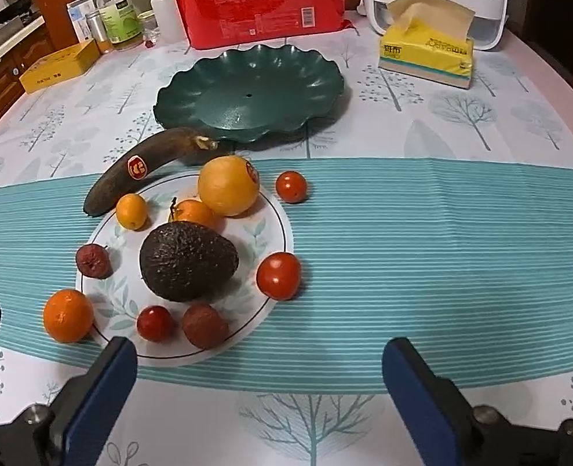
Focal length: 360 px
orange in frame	YES
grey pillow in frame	NO
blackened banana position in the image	(141,170)
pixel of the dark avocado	(189,269)
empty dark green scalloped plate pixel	(249,99)
